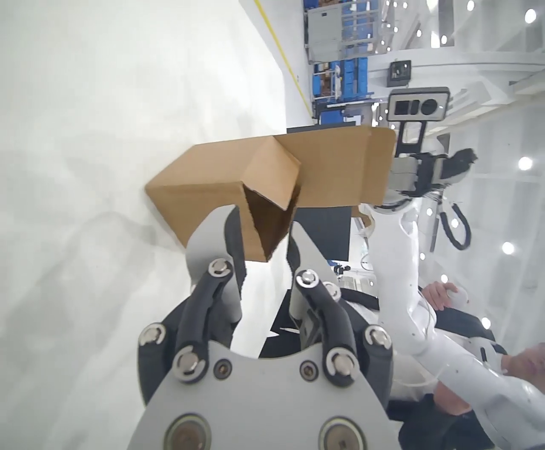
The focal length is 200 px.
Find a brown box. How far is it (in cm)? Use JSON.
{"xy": [269, 175], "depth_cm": 14.9}
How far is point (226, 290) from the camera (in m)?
0.079
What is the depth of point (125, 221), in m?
0.134
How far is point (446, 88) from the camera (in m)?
0.210
